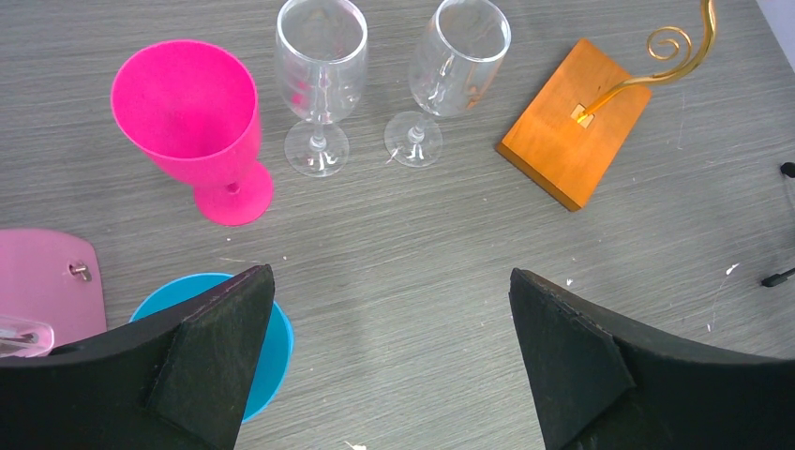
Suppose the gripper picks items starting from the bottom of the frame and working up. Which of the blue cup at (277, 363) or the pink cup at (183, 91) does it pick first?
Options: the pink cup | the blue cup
the blue cup
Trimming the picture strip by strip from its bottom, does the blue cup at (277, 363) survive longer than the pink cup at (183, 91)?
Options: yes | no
no
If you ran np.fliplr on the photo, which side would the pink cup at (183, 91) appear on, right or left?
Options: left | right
right
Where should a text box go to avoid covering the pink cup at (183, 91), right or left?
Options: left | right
right
